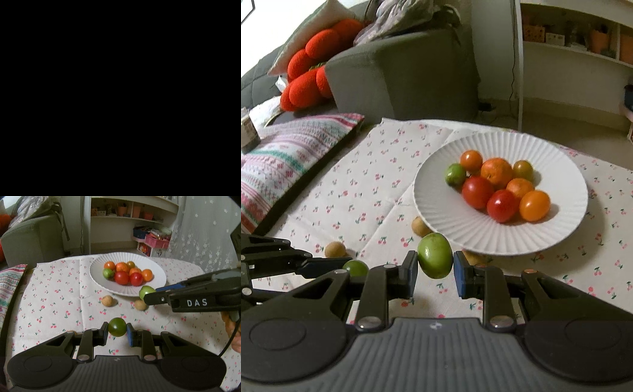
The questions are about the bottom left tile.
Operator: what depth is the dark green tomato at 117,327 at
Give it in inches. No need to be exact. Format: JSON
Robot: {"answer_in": 5}
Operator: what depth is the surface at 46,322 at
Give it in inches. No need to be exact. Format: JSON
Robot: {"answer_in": 8}
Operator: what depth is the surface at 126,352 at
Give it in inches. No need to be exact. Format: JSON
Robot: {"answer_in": 7}
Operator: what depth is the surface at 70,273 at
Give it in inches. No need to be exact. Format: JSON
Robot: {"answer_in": 13}
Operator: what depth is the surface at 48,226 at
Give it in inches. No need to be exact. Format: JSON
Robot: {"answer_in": 14}
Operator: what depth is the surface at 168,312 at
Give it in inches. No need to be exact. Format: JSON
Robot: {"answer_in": 10}
